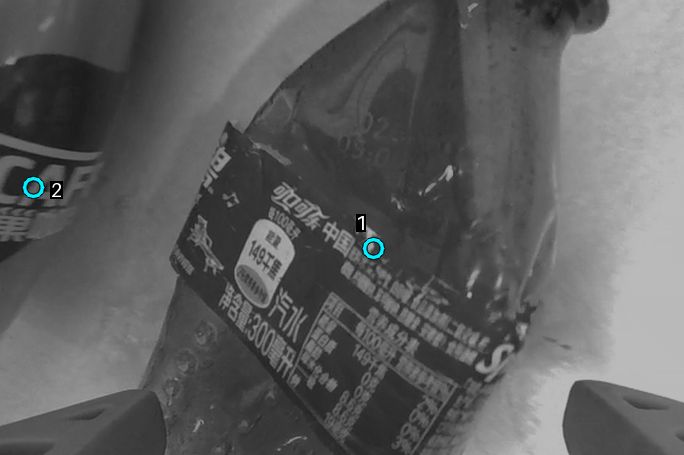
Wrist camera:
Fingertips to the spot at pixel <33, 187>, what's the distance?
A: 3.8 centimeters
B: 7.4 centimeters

B

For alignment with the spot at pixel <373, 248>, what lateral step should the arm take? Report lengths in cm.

right by 0.2 centimeters

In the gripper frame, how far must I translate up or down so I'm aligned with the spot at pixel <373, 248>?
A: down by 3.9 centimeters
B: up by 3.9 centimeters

B

